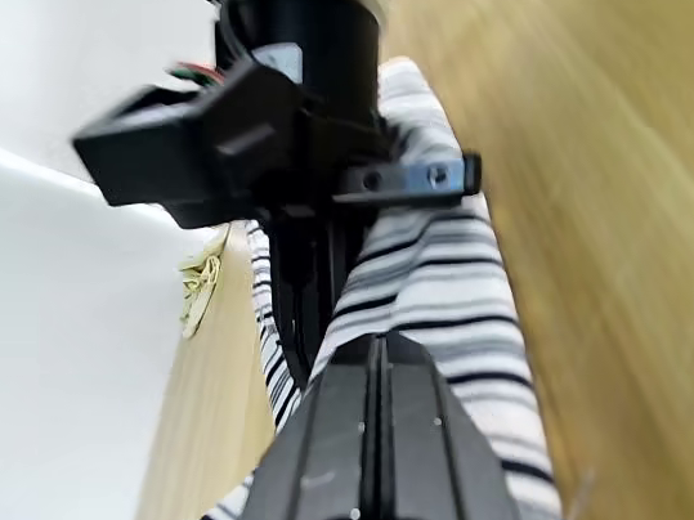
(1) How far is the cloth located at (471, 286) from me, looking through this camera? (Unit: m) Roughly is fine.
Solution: 0.11 m.
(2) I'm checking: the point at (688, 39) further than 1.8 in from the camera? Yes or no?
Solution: Yes.
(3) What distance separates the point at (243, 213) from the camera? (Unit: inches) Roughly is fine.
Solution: 5 in.
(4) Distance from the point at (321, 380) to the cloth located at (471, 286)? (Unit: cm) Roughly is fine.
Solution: 5 cm.
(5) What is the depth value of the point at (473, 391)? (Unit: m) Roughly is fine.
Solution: 0.08 m.
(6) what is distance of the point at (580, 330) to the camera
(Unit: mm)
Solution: 90 mm.
